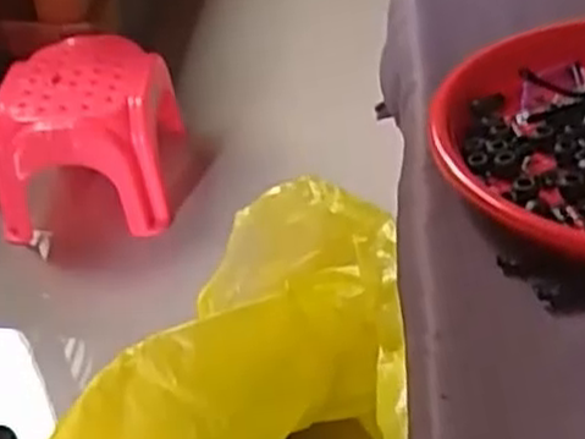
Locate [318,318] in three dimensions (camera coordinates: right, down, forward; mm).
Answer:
(18, 69, 638)

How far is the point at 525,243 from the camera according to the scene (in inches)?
18.79

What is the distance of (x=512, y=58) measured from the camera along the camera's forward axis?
2.031 feet

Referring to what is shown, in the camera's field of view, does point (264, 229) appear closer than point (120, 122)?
Yes

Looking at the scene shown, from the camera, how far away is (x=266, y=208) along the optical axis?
2.420 feet

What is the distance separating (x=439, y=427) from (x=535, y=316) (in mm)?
84

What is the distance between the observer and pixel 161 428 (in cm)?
61.6

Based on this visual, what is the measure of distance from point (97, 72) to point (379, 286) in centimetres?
91.7

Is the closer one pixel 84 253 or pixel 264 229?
pixel 264 229

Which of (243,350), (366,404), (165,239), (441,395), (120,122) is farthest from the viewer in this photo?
(165,239)

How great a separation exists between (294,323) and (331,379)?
6.2cm

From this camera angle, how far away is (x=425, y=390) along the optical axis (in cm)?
43.8

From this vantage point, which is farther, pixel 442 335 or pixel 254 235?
pixel 254 235

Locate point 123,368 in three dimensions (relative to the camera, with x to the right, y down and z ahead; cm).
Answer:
(-10.8, 9.5, 59.0)

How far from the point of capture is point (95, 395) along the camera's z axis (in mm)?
598

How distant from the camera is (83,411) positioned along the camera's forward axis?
1.972 feet

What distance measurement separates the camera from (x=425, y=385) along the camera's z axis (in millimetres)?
440

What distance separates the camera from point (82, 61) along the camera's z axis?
4.747 ft

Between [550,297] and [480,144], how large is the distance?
13.2 cm

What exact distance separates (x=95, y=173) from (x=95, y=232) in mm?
113

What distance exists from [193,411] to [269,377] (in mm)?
56

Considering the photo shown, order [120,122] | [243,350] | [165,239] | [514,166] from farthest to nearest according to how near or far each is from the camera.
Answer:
1. [165,239]
2. [120,122]
3. [243,350]
4. [514,166]

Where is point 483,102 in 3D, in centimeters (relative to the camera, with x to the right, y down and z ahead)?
(12.5, -7.6, 60.6)
